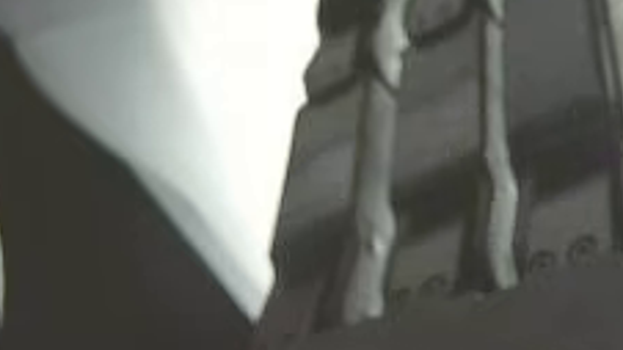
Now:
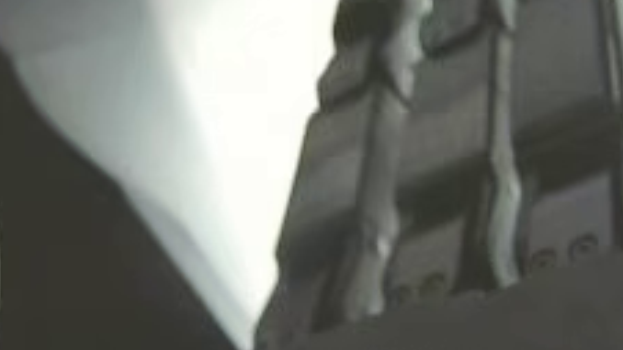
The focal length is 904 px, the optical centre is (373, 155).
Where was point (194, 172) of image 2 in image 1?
[195, 147]
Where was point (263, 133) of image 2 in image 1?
[260, 105]
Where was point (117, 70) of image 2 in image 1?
[113, 47]
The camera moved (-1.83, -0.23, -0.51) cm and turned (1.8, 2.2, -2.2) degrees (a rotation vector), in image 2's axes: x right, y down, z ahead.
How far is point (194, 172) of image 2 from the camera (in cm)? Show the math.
Match in image 1: (195, 147)
Lens distortion: small
Without the rotation = (195, 147) rotated by (-1.8, -2.2, 2.2) degrees = (159, 168)
Parallax in x = 159 - 194 = -35 px
Pixels from centre = 159 - 373 = -214 px
Depth = (focal length * move right - pixels from centre * move ahead) / parallax = (904 * (-1.83) - (-214) * (-0.51)) / (-35) = (-1654.32 - 109.14) / (-35) = -1763.46 / (-35) = 50.4 cm
